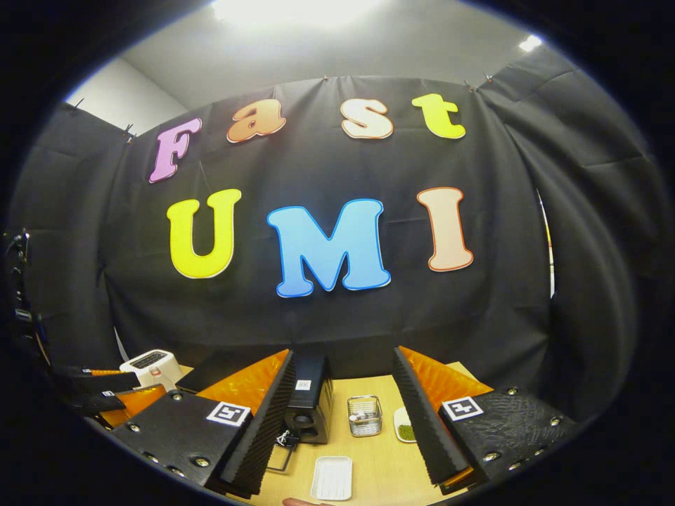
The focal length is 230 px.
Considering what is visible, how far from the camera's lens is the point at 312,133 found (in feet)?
2.215

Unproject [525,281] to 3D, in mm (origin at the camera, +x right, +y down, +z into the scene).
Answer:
(667, 110, 582)

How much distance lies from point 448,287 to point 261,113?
97.2cm

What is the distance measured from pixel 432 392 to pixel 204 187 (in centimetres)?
82.6

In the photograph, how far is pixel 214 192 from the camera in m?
0.647

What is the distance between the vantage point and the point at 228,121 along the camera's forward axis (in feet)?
2.174

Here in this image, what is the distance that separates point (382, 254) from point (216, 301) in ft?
1.839

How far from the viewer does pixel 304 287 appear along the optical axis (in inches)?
26.03

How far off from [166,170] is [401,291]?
40.30 inches

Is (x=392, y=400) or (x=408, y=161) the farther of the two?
(x=408, y=161)

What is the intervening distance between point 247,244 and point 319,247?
0.227 metres

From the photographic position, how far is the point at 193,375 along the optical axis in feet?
1.258

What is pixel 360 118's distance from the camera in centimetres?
68.1

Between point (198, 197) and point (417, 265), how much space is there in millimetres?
766

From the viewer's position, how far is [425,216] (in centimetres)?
66.1

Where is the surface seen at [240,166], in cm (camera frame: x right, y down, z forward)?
(-32.2, -32.8, 65.3)

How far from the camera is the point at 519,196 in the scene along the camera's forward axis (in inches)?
23.13

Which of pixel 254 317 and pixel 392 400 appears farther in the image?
pixel 254 317

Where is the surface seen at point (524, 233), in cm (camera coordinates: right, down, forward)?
(66.0, -8.2, 58.8)

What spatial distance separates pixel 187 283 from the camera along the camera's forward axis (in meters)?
0.642
